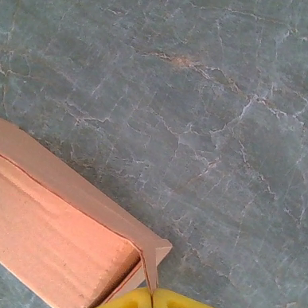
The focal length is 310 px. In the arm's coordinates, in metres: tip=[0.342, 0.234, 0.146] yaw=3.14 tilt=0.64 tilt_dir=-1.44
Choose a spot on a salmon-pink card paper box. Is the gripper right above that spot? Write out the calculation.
Salmon-pink card paper box: pixel (31, 229)
Where the gripper would land: (171, 270)
Error right in the image ≈ -0.050 m
Error up in the image ≈ 0.024 m
Image right, in the arm's axes = (cos(yaw), sin(yaw)) = (cos(3.14), sin(3.14)) = (-1.000, 0.002)
Image up, in the arm's axes = (-sin(yaw), cos(yaw)) = (-0.002, -1.000)
Move = error right · image right + error up · image up = -0.050 · (-1.000, 0.002) + 0.024 · (-0.002, -1.000) = (0.050, -0.024) m
New position = tip + move = (0.342, 0.234) + (0.050, -0.024) = (0.392, 0.210) m
Distance to move = √(0.050² + (-0.024)²) = 0.055 m
Lined up (within 0.02 m)? 0.055 ≥ 0.02, so no
